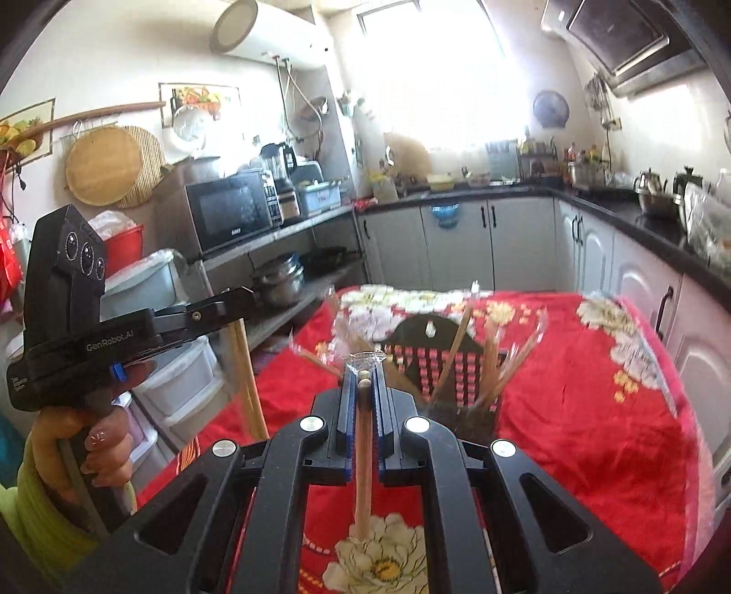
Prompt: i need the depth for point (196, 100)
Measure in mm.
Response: 1030 millimetres

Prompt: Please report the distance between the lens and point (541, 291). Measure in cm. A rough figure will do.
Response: 152 centimetres

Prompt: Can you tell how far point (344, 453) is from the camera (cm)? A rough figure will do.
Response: 7 centimetres

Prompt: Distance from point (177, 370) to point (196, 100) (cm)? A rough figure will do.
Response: 138 centimetres

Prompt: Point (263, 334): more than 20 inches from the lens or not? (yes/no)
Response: yes

